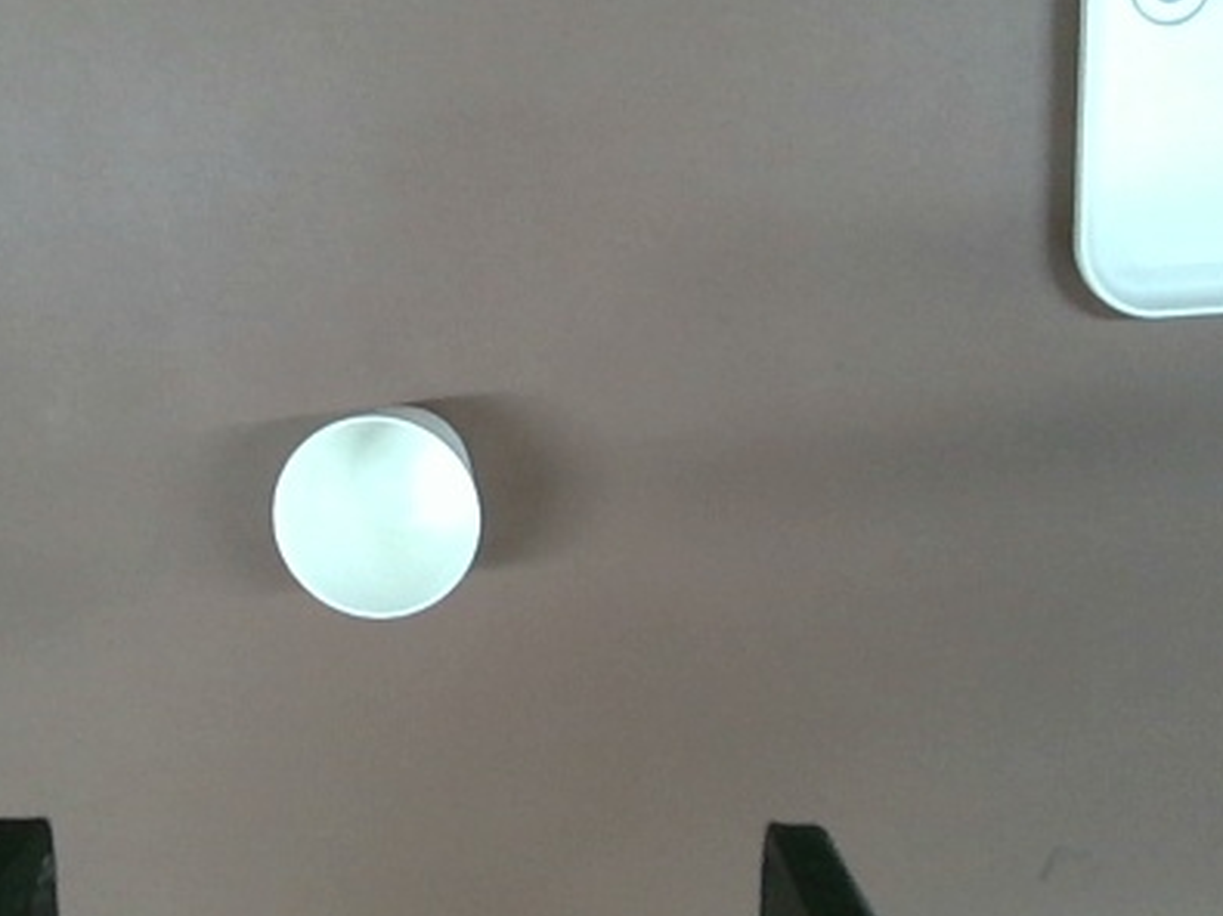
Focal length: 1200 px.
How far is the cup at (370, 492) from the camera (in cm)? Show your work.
True span ≈ 8.2 cm
Edges: (351, 416), (401, 614)
Span in pixels = sqrt((401 - 351)^2 + (614 - 416)^2) = 204 px
Depth = focal length * true span / span in pixels = 1200 * 8.2 / 204 = 48.2 cm
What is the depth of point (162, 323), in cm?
51.6
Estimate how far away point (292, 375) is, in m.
0.52
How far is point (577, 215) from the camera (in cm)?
50.2
